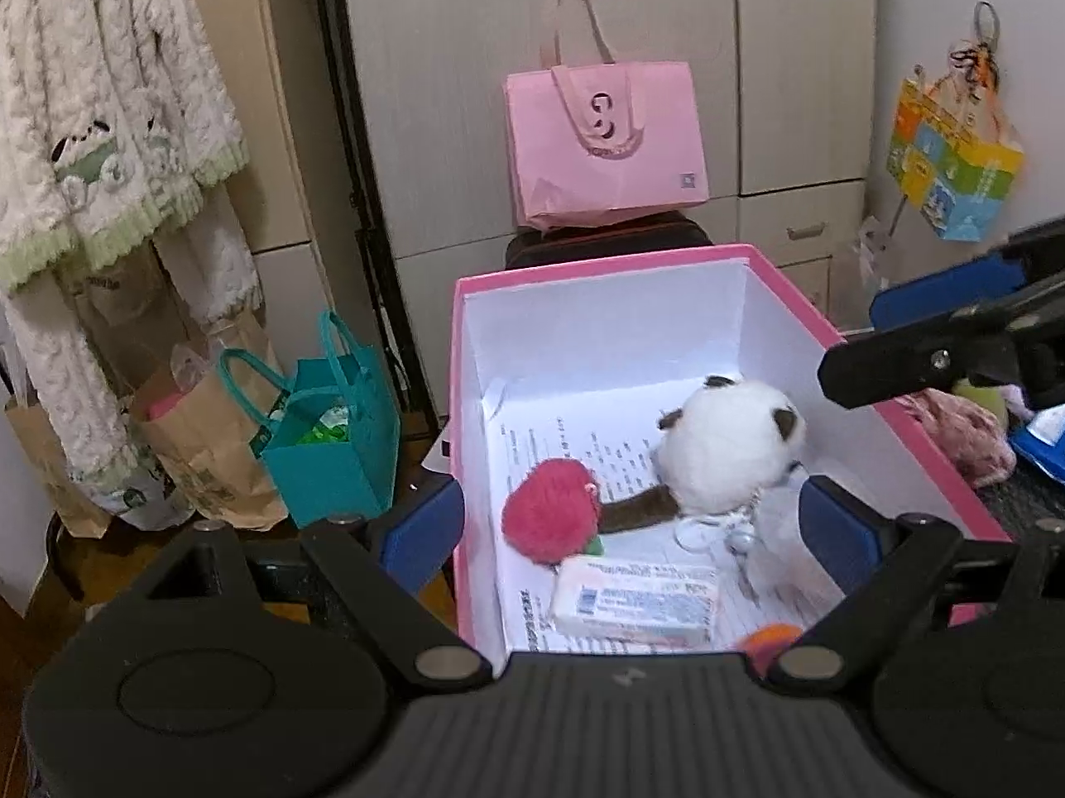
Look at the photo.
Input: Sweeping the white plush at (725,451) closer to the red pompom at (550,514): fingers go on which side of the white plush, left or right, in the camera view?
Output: right
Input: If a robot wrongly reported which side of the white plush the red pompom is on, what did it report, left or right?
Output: right
